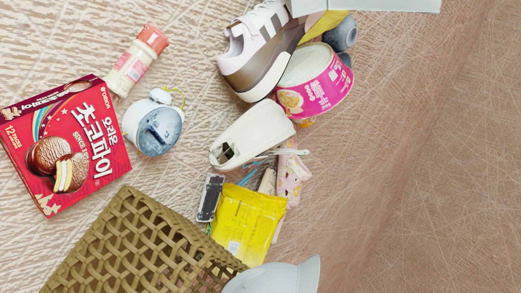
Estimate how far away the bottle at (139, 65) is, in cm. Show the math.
Endpoints: (160, 29), (110, 91)
True span ≈ 11.0 cm
Apparent span = √((160 − 110)² + (91 − 29)²) = 80 px
Focal length ≈ 370 px
Distance from the camera = focal length × true span ÷ apparent span = 370 × 11.0 ÷ 80 = 50.9 cm
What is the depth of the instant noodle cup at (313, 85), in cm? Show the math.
Endpoints: (281, 107), (338, 55)
True span ≈ 16.0 cm
Apparent span = √((338 − 281)² + (107 − 55)²) = 77 px
Distance from the camera = focal length × true span ÷ apparent span = 370 × 16.0 ÷ 77 = 76.9 cm
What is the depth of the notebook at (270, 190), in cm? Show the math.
Endpoints: (264, 172), (277, 239)
True span ≈ 18.4 cm
Apparent span = √((277 − 264)² + (239 − 172)²) = 68 px
Distance from the camera = focal length × true span ÷ apparent span = 370 × 18.4 ÷ 68 = 100.1 cm
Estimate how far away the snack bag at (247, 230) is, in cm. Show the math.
Endpoints: (276, 196), (250, 267)
True span ≈ 17.2 cm
Apparent span = √((276 − 250)² + (267 − 196)²) = 76 px
Distance from the camera = focal length × true span ÷ apparent span = 370 × 17.2 ÷ 76 = 83.7 cm
